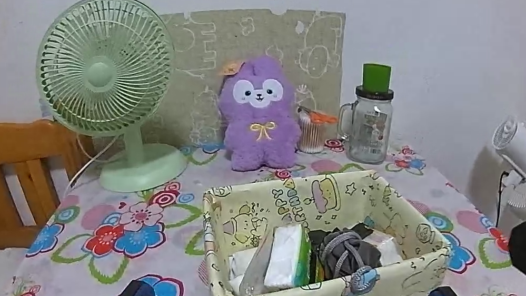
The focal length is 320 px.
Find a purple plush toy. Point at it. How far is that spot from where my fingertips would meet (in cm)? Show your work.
Where the fingertips would meet: pixel (287, 276), depth ≈ 13.1 cm
Purple plush toy: pixel (258, 116), depth ≈ 55.8 cm
Forward = object depth - fingertip depth = 55.8 - 13.1 = 42.7 cm
Right of the fingertips ≈ -5.3 cm
Down from the fingertips ≈ -16.8 cm
Total distance = √(forward² + right² + down²) = √(42.7² + (-5.3)² + (-16.8)²) = 46.2 cm
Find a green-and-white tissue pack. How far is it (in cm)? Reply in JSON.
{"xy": [286, 258], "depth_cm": 22.9}
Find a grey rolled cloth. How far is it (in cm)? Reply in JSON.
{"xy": [346, 245], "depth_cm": 28.3}
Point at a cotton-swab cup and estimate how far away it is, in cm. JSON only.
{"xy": [312, 134], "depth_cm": 63.5}
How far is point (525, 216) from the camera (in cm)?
67.8
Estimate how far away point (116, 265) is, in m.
0.357
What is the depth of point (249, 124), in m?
0.557
